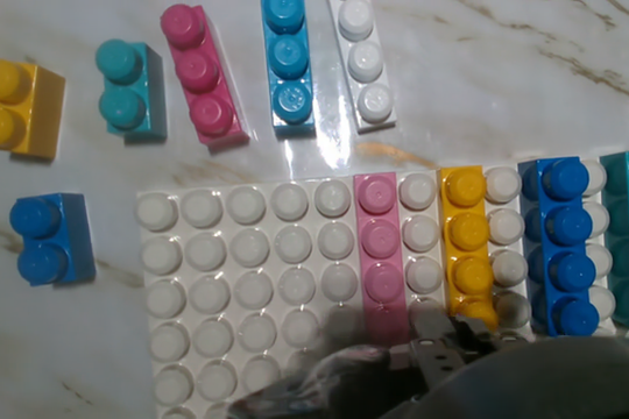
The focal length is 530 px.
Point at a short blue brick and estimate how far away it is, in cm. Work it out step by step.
Pixel: (48, 215)
Endpoints: (45, 195), (58, 283)
Apparent span = sqrt((58 - 45)**2 + (283 - 195)**2) = 89 px
Real span ~ 6.1 cm
Distance = focal length * real span / apparent span = 530 * 6.1 / 89 = 36.3 cm
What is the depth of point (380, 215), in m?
0.391
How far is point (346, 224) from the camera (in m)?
0.401
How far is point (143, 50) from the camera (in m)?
0.378
